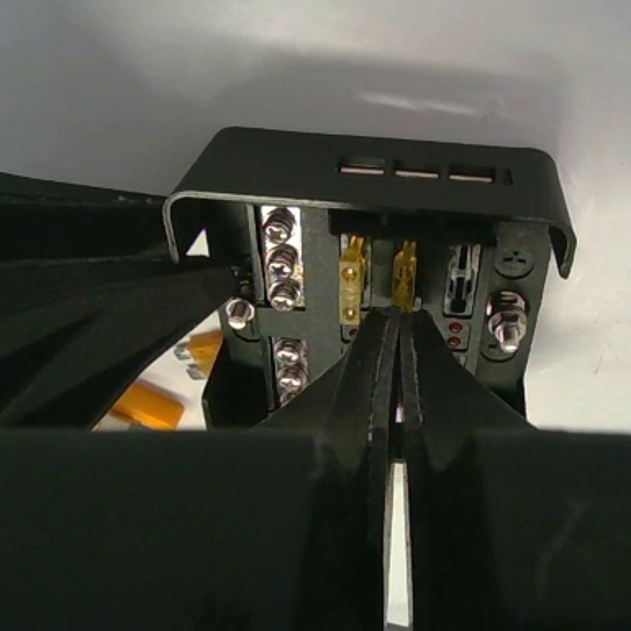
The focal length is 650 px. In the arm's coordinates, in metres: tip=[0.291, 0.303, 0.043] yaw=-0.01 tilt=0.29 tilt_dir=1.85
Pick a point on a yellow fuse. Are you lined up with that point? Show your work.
Yellow fuse: at (353, 263)
Where the gripper would land: (391, 295)
Gap right in the image: about -0.008 m
Gap up in the image: about 0.014 m
Image right, in the arm's axes = (cos(yaw), sin(yaw)) = (cos(-0.01), sin(-0.01)) = (1.000, -0.010)
Image up, in the arm's axes = (-sin(yaw), cos(yaw)) = (0.010, 1.000)
Move = gap right * image right + gap up * image up = -0.008 * (1.000, -0.010) + 0.014 * (0.010, 1.000) = (-0.008, 0.014) m
Goal = tip + move = (0.291, 0.303) + (-0.008, 0.014) = (0.283, 0.317) m
Distance to move = sqrt((-0.008)^2 + 0.014^2) = 0.016 m
Lined up (within 0.02 m)? 0.016 < 0.02, so yes
